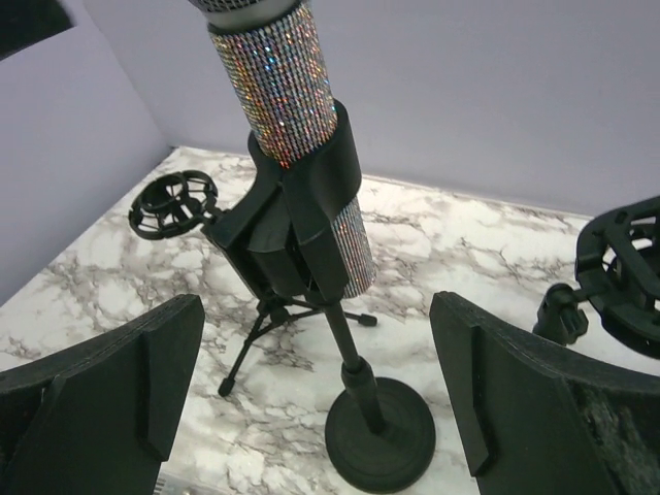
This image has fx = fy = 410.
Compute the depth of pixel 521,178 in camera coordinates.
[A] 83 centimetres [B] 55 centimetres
[B] 55 centimetres
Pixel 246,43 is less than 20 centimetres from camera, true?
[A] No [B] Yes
[B] Yes
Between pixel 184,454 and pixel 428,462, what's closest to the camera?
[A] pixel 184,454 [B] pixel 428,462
[B] pixel 428,462
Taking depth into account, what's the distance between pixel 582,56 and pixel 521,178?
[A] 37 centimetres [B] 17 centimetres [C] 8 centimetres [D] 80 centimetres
[B] 17 centimetres
